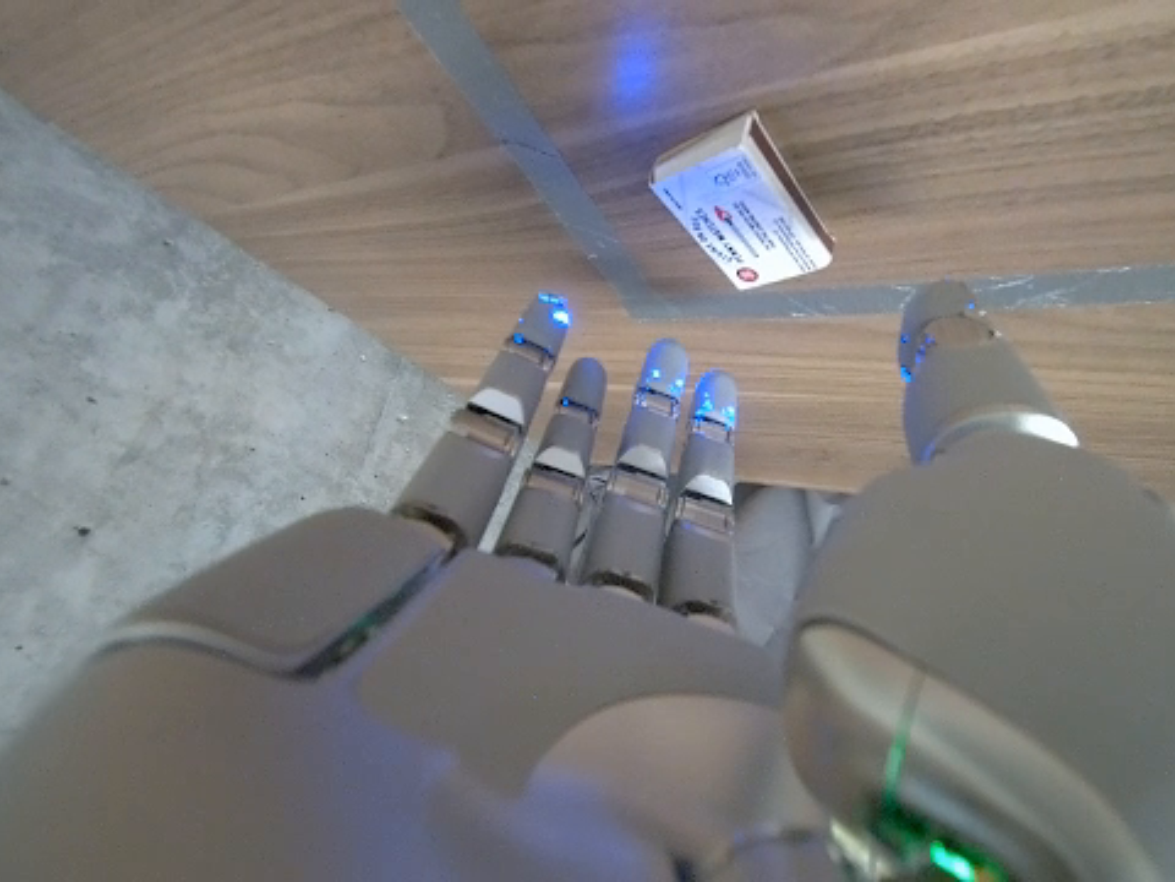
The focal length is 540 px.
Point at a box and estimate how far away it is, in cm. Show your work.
Position in the image: (723, 184)
Endpoints: (697, 137), (781, 278)
Apparent size = sqrt((781 - 697)**2 + (278 - 137)**2) = 164 px
Real size ~ 5.3 cm
Depth = focal length * real size / apparent size = 540 * 5.3 / 164 = 17.5 cm
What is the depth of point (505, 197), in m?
0.211
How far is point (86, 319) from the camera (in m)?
0.258
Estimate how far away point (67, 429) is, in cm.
25.5
